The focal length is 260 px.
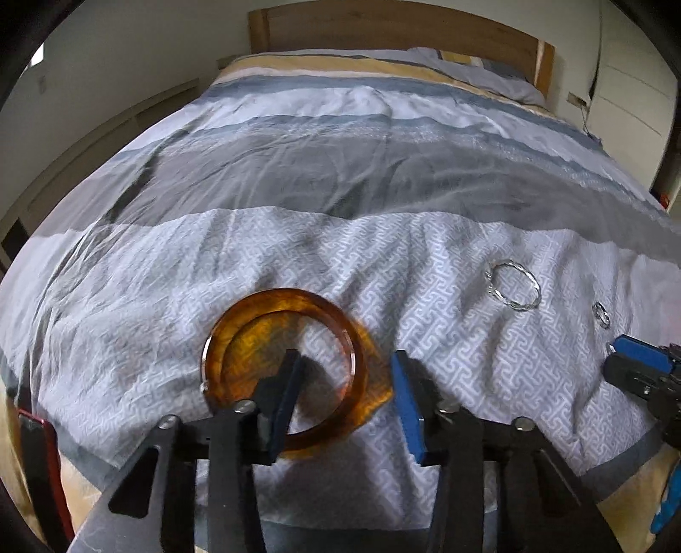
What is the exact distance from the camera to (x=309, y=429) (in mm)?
86

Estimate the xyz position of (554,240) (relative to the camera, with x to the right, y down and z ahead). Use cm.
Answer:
(16.6, -3.9, 15.8)

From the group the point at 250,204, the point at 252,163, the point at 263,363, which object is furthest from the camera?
the point at 252,163

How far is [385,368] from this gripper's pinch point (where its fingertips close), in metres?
0.030

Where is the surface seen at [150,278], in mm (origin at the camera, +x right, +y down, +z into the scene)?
(-127, -8, 136)

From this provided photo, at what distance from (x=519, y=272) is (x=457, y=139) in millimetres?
230

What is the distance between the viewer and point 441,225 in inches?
6.39

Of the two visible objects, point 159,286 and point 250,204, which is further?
point 250,204

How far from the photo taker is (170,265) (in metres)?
0.142

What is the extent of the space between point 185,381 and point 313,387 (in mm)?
59

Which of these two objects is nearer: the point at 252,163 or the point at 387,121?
the point at 252,163

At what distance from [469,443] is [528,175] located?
303 mm

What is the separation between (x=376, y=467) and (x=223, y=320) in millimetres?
91

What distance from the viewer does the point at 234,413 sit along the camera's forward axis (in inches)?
2.70

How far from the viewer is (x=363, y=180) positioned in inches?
7.74

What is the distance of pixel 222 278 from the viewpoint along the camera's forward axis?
0.442ft

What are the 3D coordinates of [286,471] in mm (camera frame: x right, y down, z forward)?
(-22, 67, 79)

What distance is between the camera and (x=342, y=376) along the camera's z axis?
0.340 feet

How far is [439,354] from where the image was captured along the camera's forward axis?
0.108 m

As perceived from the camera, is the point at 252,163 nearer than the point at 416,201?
No

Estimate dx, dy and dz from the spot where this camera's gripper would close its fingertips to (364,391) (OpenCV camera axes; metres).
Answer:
(0.007, 0.006, -0.031)

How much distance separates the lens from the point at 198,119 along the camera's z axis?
39.1 cm

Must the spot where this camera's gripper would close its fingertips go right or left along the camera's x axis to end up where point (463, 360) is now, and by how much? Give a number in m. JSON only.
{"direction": "right", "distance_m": 0.053}

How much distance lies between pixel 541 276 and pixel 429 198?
0.325 feet

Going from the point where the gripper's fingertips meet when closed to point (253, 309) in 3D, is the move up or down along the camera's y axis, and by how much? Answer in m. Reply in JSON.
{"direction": "up", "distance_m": 0.025}

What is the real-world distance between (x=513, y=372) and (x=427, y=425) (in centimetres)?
6.4

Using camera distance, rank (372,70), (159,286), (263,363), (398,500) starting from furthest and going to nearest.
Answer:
(372,70), (159,286), (263,363), (398,500)
